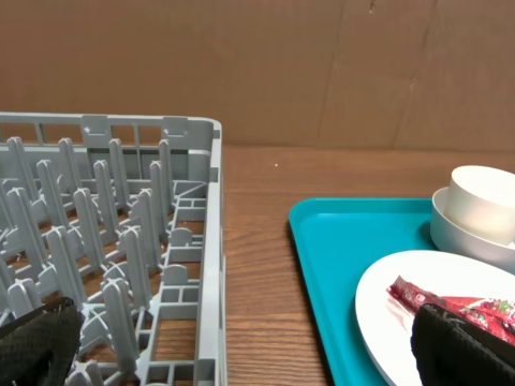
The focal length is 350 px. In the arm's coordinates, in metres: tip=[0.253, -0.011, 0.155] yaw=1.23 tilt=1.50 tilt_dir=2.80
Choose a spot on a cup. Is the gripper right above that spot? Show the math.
Cup: pixel (496, 199)
Spot straight below the gripper: below the image
Gap right in the image ≈ 0.244 m
Gap up in the image ≈ 0.220 m
Image right, in the arm's axes = (cos(yaw), sin(yaw)) = (cos(1.23), sin(1.23)) = (0.334, 0.942)
Image up, in the arm's axes = (-sin(yaw), cos(yaw)) = (-0.942, 0.334)
Move = gap right × image right + gap up × image up = 0.244 × (0.334, 0.942) + 0.220 × (-0.942, 0.334) = (-0.126, 0.303) m
Goal = tip + move = (0.253, -0.011) + (-0.126, 0.303) = (0.127, 0.292) m
Length of the move = √((-0.126)² + 0.303²) = 0.328 m
Lined up (within 0.02 m)? 0.328 ≥ 0.02, so no
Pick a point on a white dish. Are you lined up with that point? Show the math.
White dish: pixel (447, 273)
Spot straight below the gripper: below the image
Gap right in the image ≈ 0.198 m
Gap up in the image ≈ 0.181 m
Image right, in the arm's axes = (cos(yaw), sin(yaw)) = (cos(1.23), sin(1.23)) = (0.334, 0.942)
Image up, in the arm's axes = (-sin(yaw), cos(yaw)) = (-0.942, 0.334)
Move = gap right × image right + gap up × image up = 0.198 × (0.334, 0.942) + 0.181 × (-0.942, 0.334) = (-0.104, 0.247) m
Goal = tip + move = (0.253, -0.011) + (-0.104, 0.247) = (0.149, 0.236) m
Length of the move = √((-0.104)² + 0.247²) = 0.268 m
Lined up (within 0.02 m)? 0.268 ≥ 0.02, so no
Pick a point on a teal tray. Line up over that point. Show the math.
Teal tray: pixel (348, 231)
Spot straight below the gripper: below the image
Gap right in the image ≈ 0.127 m
Gap up in the image ≈ 0.265 m
Image right, in the arm's axes = (cos(yaw), sin(yaw)) = (cos(1.23), sin(1.23)) = (0.334, 0.942)
Image up, in the arm's axes = (-sin(yaw), cos(yaw)) = (-0.942, 0.334)
Move = gap right × image right + gap up × image up = 0.127 × (0.334, 0.942) + 0.265 × (-0.942, 0.334) = (-0.207, 0.208) m
Goal = tip + move = (0.253, -0.011) + (-0.207, 0.208) = (0.046, 0.197) m
Length of the move = √((-0.207)² + 0.208²) = 0.293 m
Lined up before moving (within 0.02 m)? 0.293 ≥ 0.02, so no
